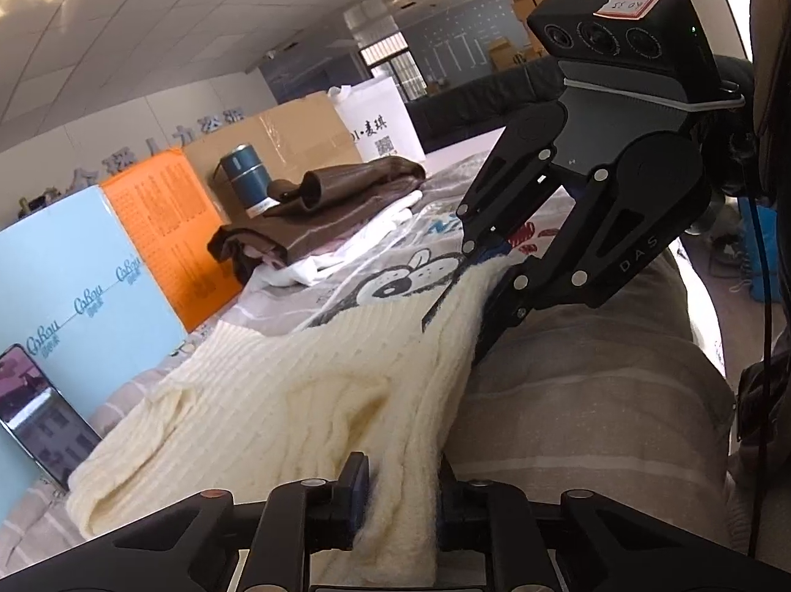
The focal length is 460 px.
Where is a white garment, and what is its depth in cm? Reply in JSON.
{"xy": [312, 269], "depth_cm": 50.1}
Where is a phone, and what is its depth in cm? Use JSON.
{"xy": [13, 388], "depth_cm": 32.8}
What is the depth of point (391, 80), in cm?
101.1
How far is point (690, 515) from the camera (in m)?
0.121
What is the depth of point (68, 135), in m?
3.166
